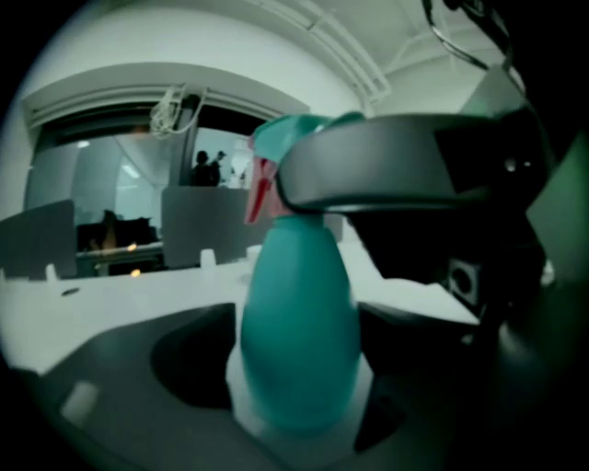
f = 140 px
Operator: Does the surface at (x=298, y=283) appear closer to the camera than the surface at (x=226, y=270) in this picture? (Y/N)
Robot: Y.
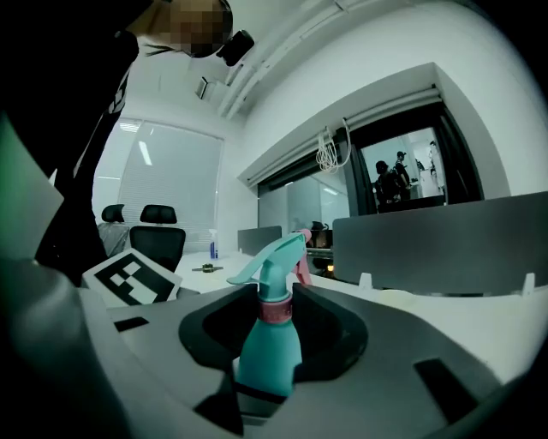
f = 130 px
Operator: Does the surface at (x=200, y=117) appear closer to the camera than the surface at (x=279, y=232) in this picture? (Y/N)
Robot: N.
